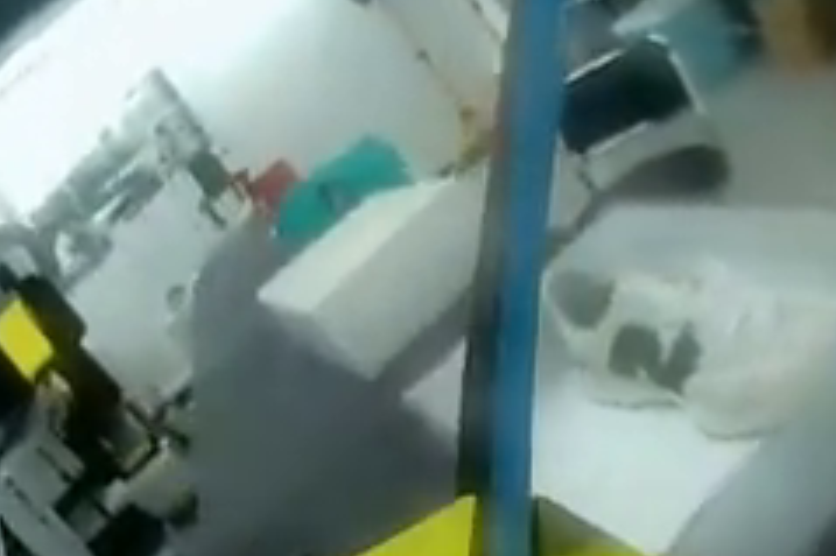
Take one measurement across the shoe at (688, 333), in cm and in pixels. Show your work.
Real size ≈ 11.1 cm
Endpoints: (667, 405), (709, 267)
Size in the image = √((709 − 667)² + (405 − 267)²) = 144 px
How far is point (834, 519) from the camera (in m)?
0.394
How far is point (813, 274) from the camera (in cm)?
50.2
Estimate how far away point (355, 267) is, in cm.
103.1
